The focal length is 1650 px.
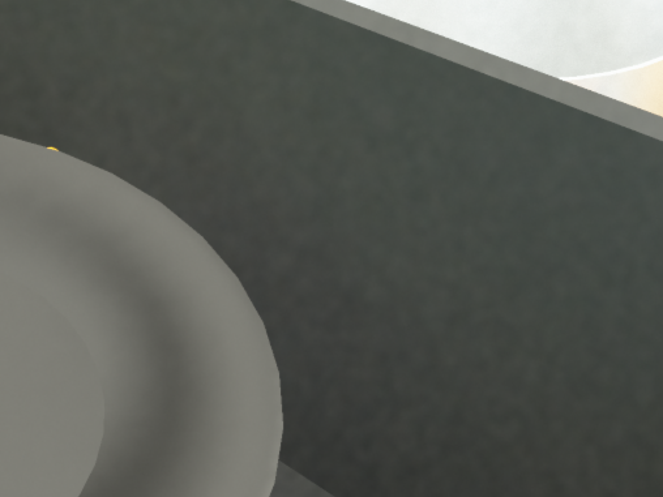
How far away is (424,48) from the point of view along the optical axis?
0.554 meters

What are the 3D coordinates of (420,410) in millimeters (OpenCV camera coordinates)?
(34, 61, 628)

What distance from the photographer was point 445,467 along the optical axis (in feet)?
2.066

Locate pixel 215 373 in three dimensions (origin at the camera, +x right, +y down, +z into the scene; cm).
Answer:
(-3.5, 3.8, 50.0)

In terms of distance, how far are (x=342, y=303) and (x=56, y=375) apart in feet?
0.537

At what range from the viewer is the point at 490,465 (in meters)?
0.609

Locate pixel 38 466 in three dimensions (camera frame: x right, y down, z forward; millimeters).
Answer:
(-85, 63, 475)

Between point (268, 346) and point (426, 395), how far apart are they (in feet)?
0.421

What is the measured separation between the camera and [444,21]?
96.6 cm

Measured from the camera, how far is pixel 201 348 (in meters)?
0.508

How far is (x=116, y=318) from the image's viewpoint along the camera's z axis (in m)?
0.518

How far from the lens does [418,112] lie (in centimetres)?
56.7

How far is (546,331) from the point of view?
561mm

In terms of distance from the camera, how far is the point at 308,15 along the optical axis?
1.935 ft
